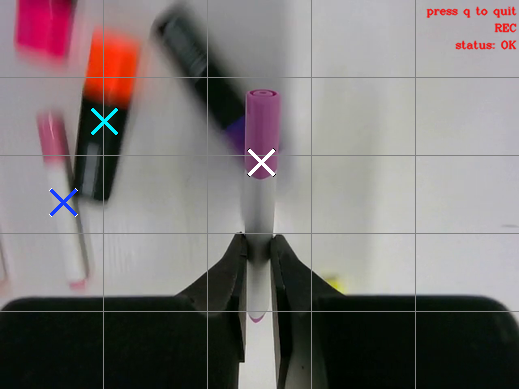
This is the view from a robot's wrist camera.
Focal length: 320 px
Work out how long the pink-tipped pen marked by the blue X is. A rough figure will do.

about 13cm

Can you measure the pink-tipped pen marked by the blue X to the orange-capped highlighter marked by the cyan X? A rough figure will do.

about 7cm

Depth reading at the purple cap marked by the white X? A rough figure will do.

about 12cm

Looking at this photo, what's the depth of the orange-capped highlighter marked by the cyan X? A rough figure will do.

about 19cm

